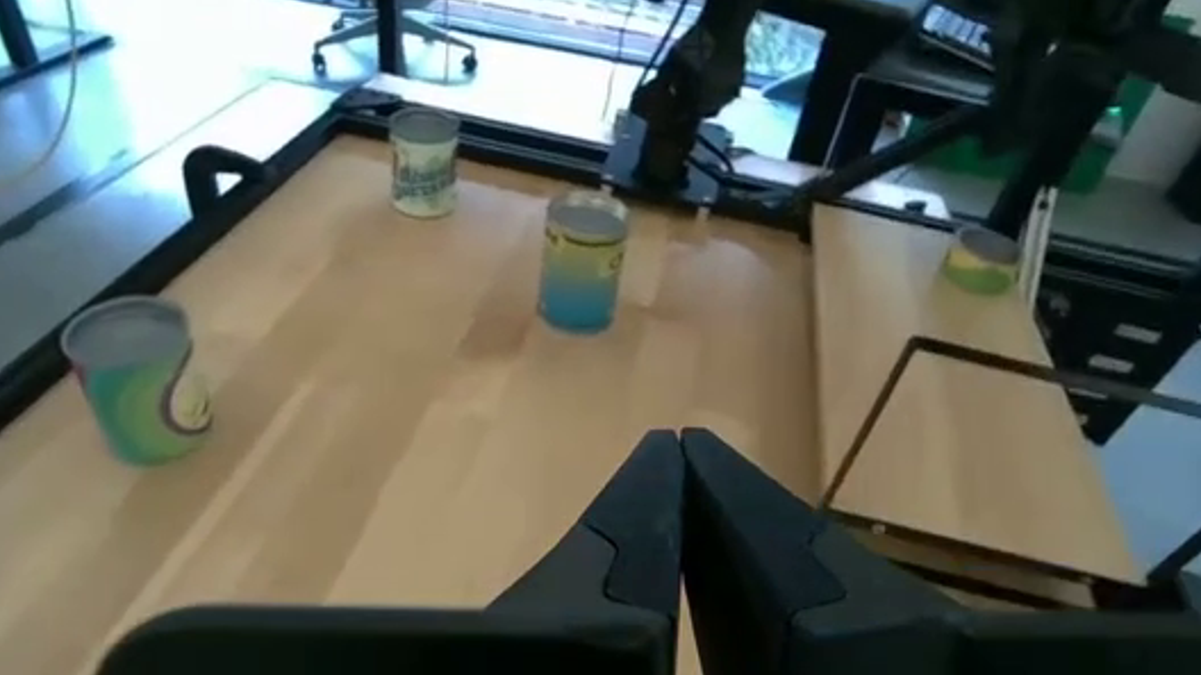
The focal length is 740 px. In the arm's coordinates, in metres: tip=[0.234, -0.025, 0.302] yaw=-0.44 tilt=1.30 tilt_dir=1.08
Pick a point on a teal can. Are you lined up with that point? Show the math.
Teal can: pixel (128, 337)
Going straight down, the gripper lands: below the image
Gap right in the image: about -0.252 m
Gap up in the image: about 0.268 m
Image right, in the arm's axes = (cos(yaw), sin(yaw)) = (cos(-0.44), sin(-0.44)) = (0.905, -0.426)
Image up, in the arm's axes = (-sin(yaw), cos(yaw)) = (0.426, 0.905)
Move = gap right * image right + gap up * image up = -0.252 * (0.905, -0.426) + 0.268 * (0.426, 0.905) = (-0.114, 0.350) m
Target = tip + move = (0.234, -0.025) + (-0.114, 0.350) = (0.120, 0.325) m
Distance to move = sqrt((-0.114)^2 + 0.350^2) = 0.368 m
Lined up (within 0.02 m)? 0.368 >= 0.02, so no
